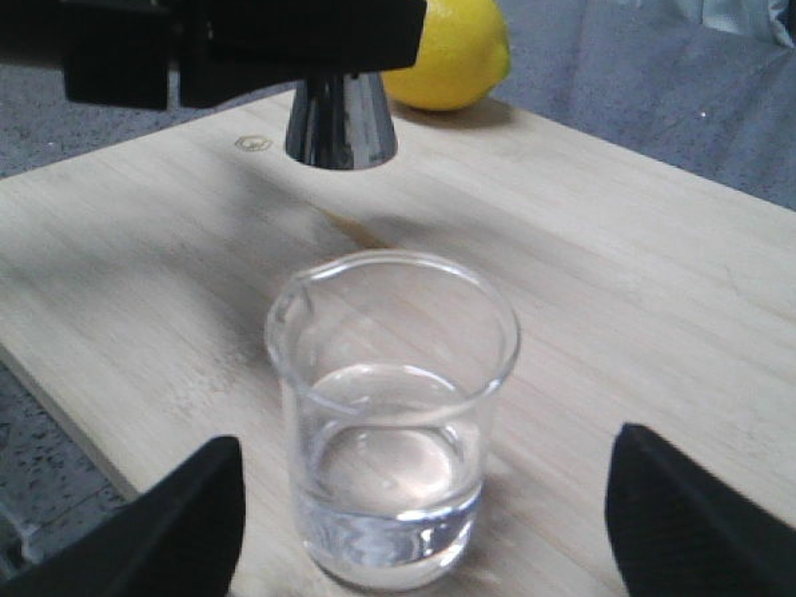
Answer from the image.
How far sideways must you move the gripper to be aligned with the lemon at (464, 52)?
Looks like 1.8 cm to the right.
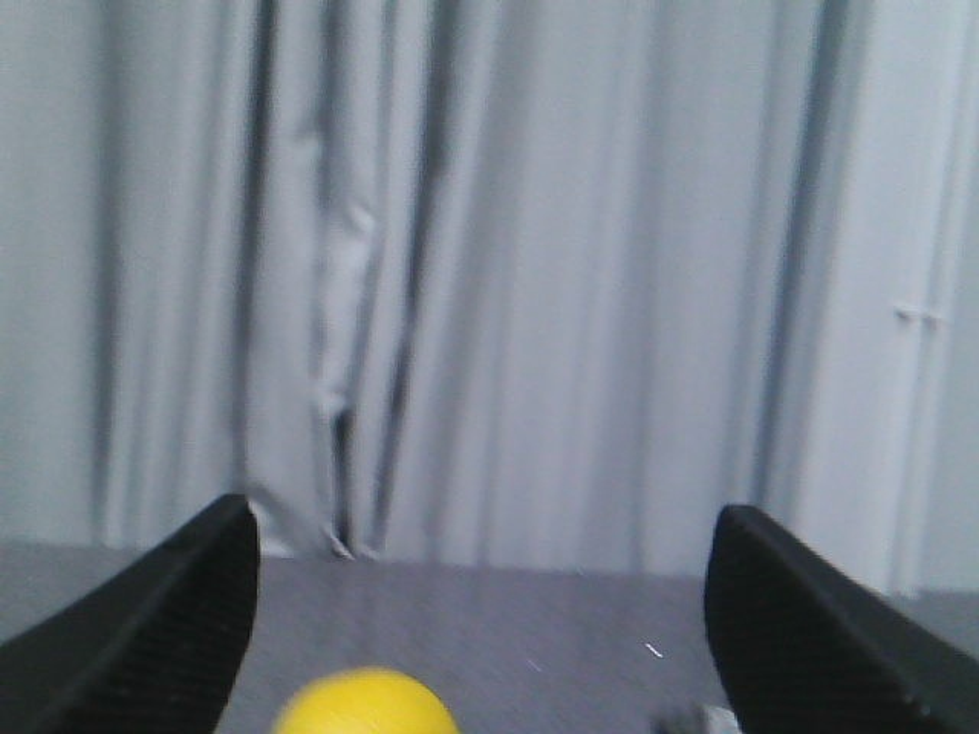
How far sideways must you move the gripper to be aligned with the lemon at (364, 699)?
Looks like 5.0 cm to the left.
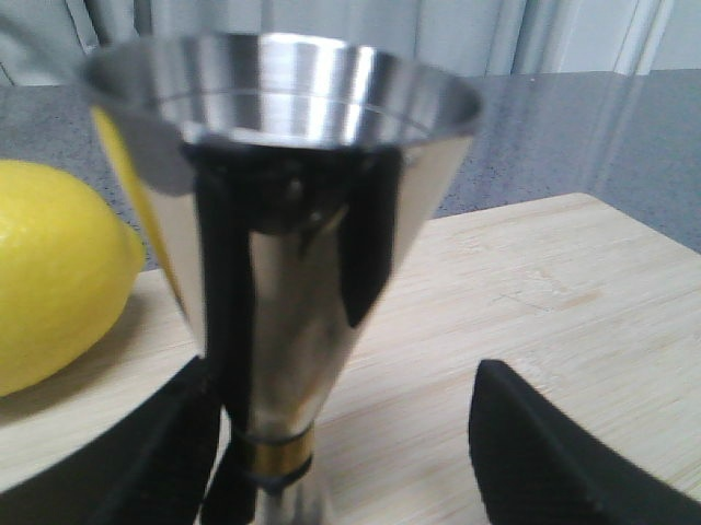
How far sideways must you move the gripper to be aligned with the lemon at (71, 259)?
Looks like 7.4 cm to the left.
